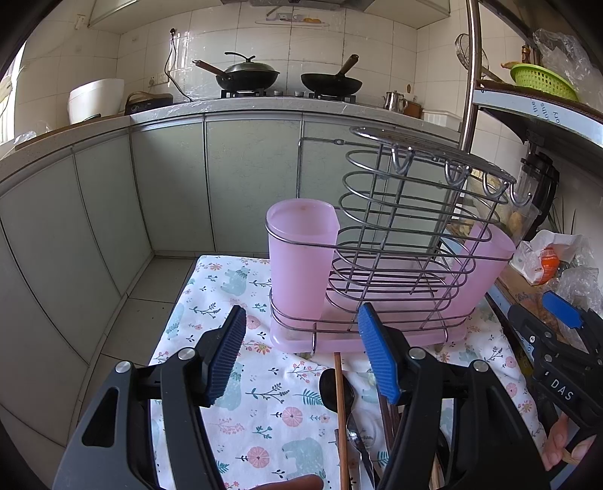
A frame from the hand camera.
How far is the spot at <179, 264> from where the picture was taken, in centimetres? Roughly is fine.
The spot at <179, 264> sits about 108 centimetres away.

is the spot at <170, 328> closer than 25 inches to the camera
Yep

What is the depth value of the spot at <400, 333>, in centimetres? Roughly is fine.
I'd estimate 9 centimetres.

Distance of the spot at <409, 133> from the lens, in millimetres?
841 millimetres from the camera.

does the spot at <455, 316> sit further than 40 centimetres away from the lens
Nope

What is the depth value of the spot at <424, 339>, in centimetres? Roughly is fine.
24 centimetres, roughly.

